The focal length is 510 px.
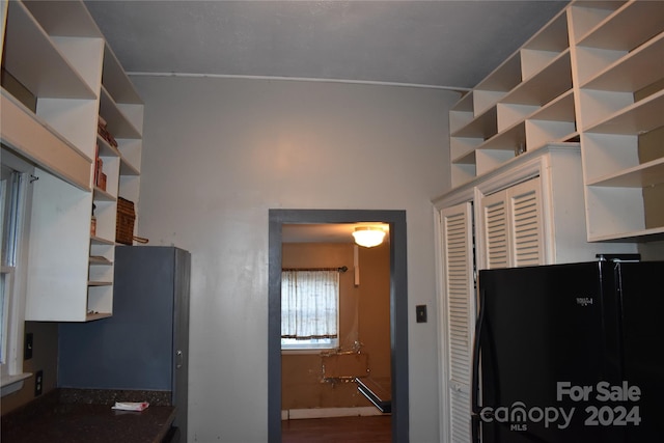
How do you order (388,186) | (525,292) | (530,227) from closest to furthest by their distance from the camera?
(525,292) < (530,227) < (388,186)

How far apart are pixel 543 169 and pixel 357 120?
1.47 m

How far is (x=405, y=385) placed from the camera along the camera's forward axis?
3.16 m

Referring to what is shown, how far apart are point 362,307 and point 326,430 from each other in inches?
73.3

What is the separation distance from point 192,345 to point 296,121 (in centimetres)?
151

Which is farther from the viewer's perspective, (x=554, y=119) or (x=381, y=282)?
(x=381, y=282)

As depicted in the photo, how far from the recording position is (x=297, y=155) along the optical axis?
10.6 feet

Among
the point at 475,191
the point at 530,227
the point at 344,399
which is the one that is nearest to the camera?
the point at 530,227

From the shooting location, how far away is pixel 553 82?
2432mm

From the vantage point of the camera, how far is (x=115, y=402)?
2.55m

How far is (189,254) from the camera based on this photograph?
3000mm

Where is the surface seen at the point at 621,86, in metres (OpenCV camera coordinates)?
(1.16, -0.54, 2.05)

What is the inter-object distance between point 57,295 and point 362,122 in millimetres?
2024

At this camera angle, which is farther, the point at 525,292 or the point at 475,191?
the point at 475,191

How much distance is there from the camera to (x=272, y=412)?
3.02 metres

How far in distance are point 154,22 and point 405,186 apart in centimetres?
173

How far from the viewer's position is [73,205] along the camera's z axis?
6.98 ft

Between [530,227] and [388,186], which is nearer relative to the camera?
[530,227]

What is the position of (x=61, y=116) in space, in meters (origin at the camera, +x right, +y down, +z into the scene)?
(-1.14, -0.44, 2.17)

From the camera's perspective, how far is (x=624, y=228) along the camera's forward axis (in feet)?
6.75

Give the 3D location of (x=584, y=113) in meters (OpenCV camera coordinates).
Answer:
(1.01, -0.43, 2.04)

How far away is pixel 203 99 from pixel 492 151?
5.87 feet

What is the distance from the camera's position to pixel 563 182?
6.75ft
